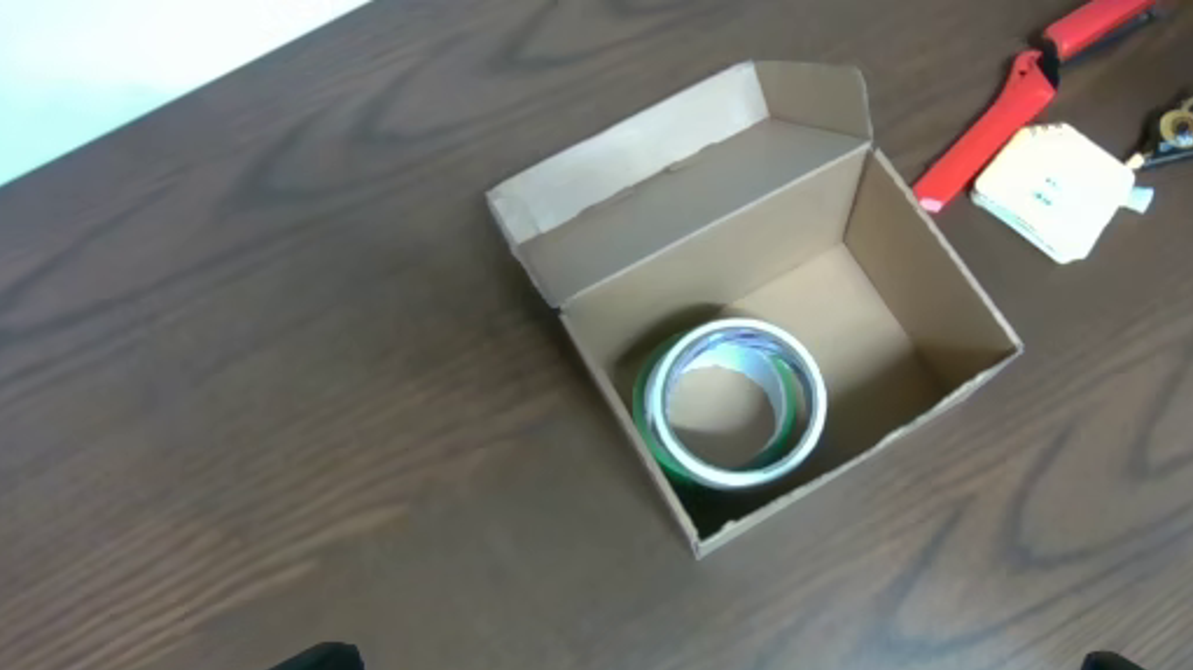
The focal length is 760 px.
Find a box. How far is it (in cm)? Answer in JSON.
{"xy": [731, 208], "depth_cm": 40.2}
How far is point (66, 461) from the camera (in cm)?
46.8
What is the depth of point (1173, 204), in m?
0.509
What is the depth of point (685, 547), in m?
0.452
